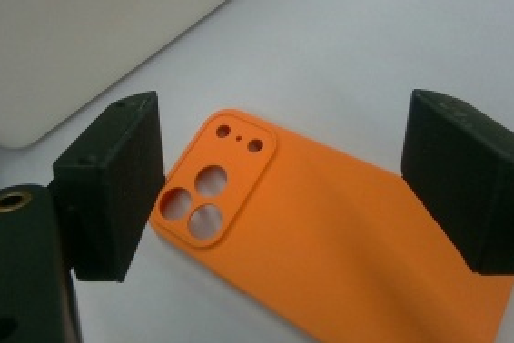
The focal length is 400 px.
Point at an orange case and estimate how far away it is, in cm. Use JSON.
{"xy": [329, 244], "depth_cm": 16.3}
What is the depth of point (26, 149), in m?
0.254
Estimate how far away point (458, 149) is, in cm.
8.4
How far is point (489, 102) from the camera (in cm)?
18.8
